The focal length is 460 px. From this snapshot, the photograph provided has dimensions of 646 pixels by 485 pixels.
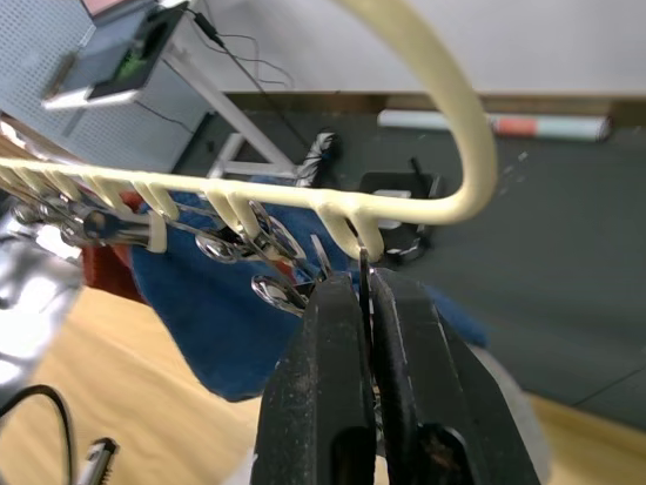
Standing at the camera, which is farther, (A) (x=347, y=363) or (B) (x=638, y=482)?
(B) (x=638, y=482)

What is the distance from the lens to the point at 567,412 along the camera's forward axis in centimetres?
25.9

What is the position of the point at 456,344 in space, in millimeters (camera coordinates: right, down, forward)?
(21, 16, 73)

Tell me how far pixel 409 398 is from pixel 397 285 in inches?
1.01

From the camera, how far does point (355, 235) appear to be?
95 mm

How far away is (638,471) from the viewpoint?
9.16 inches

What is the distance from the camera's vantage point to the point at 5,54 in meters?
1.375

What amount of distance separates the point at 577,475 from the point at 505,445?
23.9cm

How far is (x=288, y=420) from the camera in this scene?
0.062 metres

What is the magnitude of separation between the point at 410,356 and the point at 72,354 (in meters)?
0.626

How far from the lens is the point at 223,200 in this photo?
10.7cm

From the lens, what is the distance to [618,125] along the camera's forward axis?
3.331 ft

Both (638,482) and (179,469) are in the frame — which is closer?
(638,482)

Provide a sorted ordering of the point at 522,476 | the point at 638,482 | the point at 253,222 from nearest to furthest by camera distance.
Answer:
the point at 522,476
the point at 253,222
the point at 638,482

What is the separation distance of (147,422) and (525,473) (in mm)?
466

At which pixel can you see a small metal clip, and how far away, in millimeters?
(363, 268), 94 millimeters

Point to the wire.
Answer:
(464, 156)

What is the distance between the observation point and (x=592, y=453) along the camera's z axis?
24.5cm

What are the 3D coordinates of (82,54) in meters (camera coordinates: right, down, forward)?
(-0.693, -0.542, 1.296)
